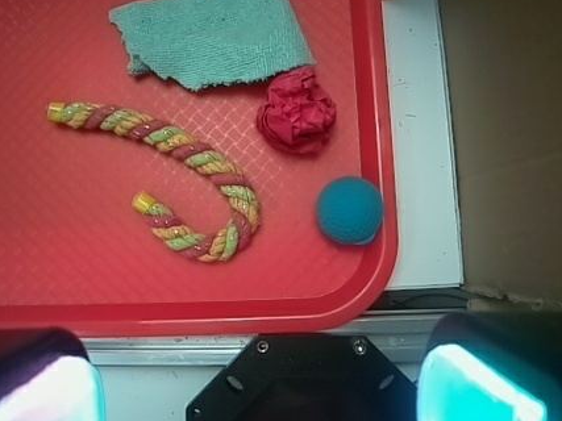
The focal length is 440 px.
Give a pixel on the red fabric wad, and its distance along the optical axis in inches. Don't guess: give "can't see it" if it isn't shown.
(298,111), 10.5 in
Find the blue ball and give the pixel. Don't guess: give "can't see it" if it isn't shown.
(352,209)
Has the surface at (262,301) got more than 20 in of space between it and the camera? Write 1 for yes and 0 for no.
0
What distance separates the teal cloth located at (216,26) from the camera? Don't guess: give "can't see it" if it isn't shown.
about 11.7 in
From the camera, how far is the surface at (390,83)?
about 12.3 in
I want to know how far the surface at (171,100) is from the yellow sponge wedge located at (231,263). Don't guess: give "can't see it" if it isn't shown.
can't see it
